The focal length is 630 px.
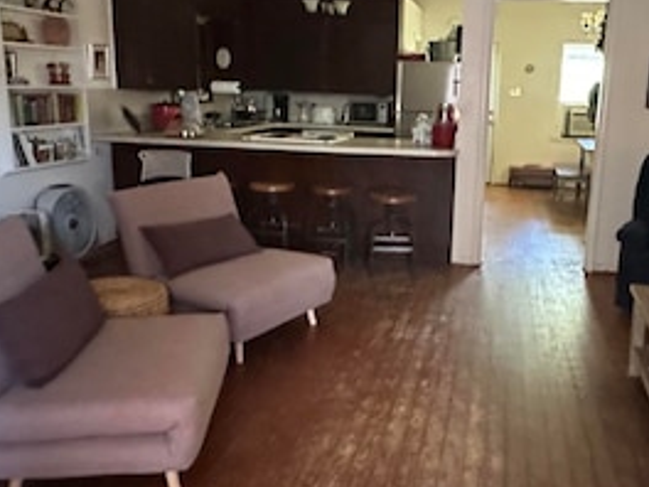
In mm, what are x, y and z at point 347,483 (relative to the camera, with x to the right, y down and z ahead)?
(104, 850, 2291)

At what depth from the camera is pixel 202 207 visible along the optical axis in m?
3.65

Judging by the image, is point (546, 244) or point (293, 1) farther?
point (293, 1)

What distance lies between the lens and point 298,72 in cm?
680

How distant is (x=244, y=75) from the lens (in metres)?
6.95

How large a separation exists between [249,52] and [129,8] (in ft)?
5.64

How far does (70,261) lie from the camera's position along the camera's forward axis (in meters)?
2.64

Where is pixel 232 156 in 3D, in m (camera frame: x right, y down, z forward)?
(-0.69, -0.71, 5.17)

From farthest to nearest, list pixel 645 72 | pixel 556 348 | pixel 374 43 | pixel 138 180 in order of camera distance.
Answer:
pixel 374 43, pixel 138 180, pixel 645 72, pixel 556 348

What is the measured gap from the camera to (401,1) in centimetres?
647

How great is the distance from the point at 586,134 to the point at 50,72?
255 inches

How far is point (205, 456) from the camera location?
2493 mm

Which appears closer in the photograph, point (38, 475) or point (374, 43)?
point (38, 475)

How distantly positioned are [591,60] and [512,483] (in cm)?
733

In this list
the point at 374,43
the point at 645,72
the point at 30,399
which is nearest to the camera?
the point at 30,399

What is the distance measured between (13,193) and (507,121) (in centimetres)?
620

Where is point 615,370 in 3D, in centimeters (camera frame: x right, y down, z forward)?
(149, 64, 304)

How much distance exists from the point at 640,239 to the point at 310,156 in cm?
255

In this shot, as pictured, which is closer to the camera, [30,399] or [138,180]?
[30,399]

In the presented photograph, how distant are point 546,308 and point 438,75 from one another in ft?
10.8

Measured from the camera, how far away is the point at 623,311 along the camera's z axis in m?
3.77

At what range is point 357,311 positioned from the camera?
3.94 m

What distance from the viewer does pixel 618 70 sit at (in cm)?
429
